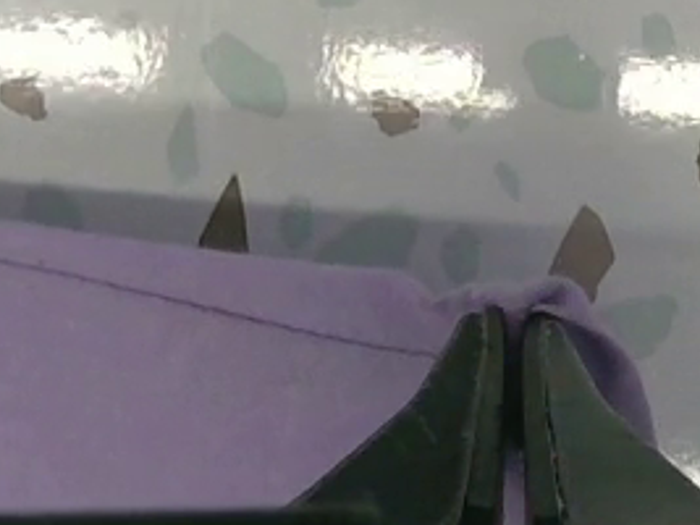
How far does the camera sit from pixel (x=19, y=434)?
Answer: roughly 240 mm
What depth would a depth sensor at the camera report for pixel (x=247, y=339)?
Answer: roughly 223 mm
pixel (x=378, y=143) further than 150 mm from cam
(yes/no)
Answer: yes
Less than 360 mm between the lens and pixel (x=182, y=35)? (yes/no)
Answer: yes
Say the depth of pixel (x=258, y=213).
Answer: roughly 225 mm
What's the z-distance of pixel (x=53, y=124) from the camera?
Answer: roughly 230 mm
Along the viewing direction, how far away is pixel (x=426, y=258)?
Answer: roughly 220 mm
